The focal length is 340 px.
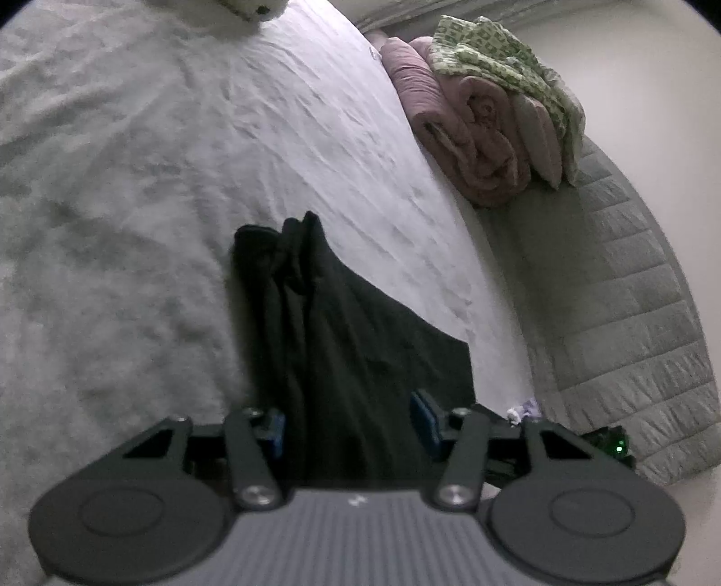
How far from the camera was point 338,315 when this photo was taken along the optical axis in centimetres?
16.5

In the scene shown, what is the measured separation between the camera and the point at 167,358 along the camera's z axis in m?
0.111

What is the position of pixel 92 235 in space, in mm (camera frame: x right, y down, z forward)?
(-100, -32, 96)

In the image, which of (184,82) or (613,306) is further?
(613,306)

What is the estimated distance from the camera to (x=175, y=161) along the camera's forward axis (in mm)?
140

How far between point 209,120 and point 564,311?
1.015m

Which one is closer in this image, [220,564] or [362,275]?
[220,564]

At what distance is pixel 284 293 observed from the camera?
159 millimetres

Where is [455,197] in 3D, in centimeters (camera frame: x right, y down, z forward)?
(26.6, -32.9, 84.8)

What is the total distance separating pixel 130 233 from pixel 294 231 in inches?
3.29

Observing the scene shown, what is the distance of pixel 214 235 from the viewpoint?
0.150 metres

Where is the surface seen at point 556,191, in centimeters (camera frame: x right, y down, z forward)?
(74.3, -47.2, 103.5)

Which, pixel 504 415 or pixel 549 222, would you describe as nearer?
pixel 504 415

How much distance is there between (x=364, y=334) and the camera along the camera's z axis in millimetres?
188

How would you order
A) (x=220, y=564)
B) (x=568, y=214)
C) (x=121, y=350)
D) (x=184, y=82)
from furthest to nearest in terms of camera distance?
(x=568, y=214), (x=184, y=82), (x=121, y=350), (x=220, y=564)

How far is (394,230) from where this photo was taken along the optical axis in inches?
14.50

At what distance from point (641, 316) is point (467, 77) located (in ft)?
2.870

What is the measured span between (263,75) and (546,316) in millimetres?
954

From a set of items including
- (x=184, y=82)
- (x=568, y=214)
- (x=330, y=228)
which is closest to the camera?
(x=184, y=82)

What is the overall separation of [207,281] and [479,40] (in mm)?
1213

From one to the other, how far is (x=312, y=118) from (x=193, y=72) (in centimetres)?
15.3

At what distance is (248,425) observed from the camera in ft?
0.294

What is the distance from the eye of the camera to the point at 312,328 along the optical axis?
0.155m
